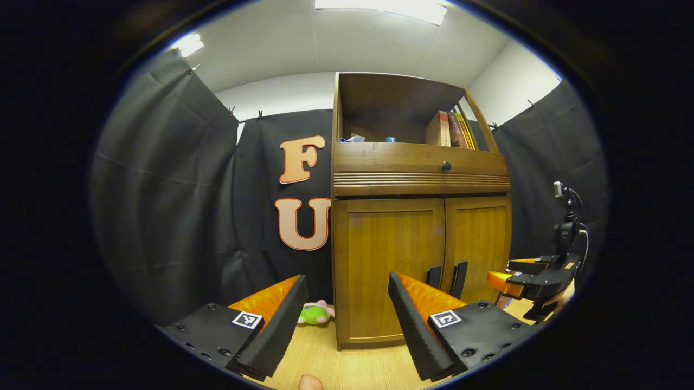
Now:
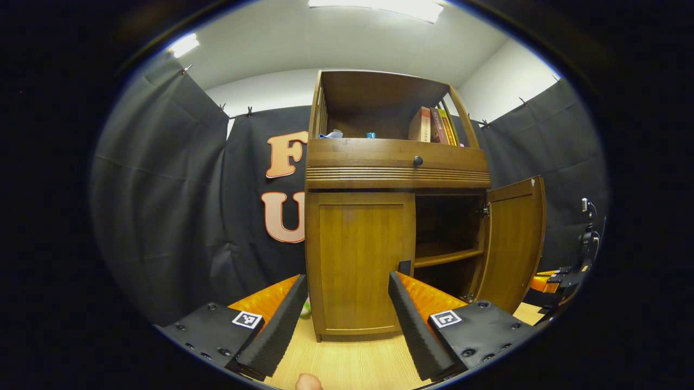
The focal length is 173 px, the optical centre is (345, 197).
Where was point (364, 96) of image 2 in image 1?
[380, 99]
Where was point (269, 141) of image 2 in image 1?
[281, 145]
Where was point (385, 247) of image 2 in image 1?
[414, 254]
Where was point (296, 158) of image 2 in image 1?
[310, 163]
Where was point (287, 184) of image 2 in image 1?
[302, 191]
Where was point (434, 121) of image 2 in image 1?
[452, 125]
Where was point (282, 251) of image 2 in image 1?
[297, 259]
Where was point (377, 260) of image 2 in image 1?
[406, 268]
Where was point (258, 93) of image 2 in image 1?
[268, 97]
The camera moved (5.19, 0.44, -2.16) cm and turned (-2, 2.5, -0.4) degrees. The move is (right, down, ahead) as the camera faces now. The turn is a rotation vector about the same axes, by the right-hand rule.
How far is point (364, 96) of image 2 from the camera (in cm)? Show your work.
In image 1: (380, 99)
Lens distortion: too large to triangulate
Depth ~ 70.9 cm
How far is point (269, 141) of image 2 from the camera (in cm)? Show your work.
In image 1: (281, 145)
Lens distortion: too large to triangulate
Depth ~ 97.3 cm
